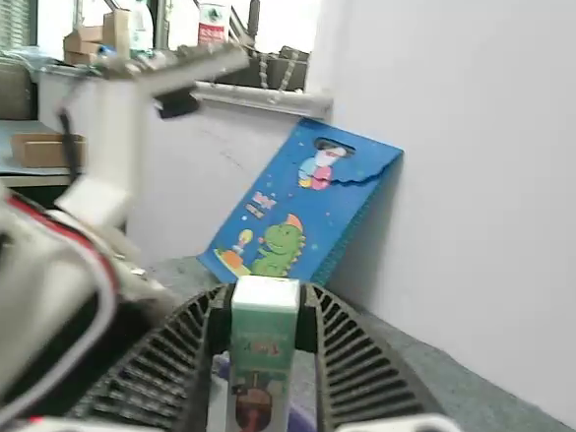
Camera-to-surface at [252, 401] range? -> 0.125 m
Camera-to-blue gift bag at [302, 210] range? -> 0.584 m
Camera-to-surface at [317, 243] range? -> 0.543 m
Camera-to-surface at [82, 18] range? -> 2.144 m
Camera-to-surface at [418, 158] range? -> 0.528 m
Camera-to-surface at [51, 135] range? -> 1.321 m
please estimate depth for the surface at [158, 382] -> 0.087 m
